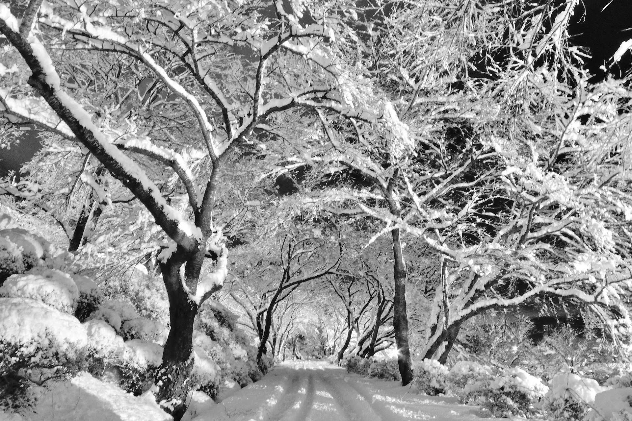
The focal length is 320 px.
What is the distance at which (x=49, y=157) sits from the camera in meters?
9.80

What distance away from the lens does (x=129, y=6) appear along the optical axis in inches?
208

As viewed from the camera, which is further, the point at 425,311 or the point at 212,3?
the point at 425,311

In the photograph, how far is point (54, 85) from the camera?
14.0 ft

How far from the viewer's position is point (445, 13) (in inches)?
143

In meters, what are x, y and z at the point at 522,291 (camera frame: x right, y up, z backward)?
(7.02, -2.77, -10.85)

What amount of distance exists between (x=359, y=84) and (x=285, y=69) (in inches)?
86.3

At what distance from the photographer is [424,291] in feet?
66.7

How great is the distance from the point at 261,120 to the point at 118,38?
9.52 feet

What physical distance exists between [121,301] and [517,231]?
39.1 ft

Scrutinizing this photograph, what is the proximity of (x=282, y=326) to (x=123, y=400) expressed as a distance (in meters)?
31.1

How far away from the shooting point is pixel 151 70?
5.99m

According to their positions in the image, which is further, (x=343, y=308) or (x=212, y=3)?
(x=343, y=308)

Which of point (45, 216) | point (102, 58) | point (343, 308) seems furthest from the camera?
point (343, 308)

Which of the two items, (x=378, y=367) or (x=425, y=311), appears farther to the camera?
(x=425, y=311)

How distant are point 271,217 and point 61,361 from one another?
5854 millimetres

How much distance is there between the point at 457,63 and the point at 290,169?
776 cm

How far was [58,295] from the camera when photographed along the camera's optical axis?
6672 millimetres

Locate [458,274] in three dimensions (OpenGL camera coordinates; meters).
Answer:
(4.65, -2.09, -10.41)

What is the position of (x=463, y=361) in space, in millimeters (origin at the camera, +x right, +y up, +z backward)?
(3683, -3782, -7980)

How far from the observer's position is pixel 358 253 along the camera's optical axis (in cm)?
1577

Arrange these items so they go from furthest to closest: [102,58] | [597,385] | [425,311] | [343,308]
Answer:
[343,308]
[425,311]
[102,58]
[597,385]

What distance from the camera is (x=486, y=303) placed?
29.7 feet
